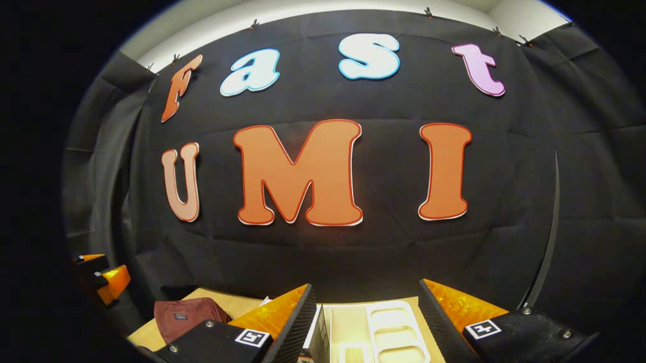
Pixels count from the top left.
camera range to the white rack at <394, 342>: 10.5 inches
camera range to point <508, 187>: 18.5 inches
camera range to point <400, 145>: 20.2 inches
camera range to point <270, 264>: 24.1 inches
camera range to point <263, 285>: 25.1 inches
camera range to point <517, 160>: 17.7 inches
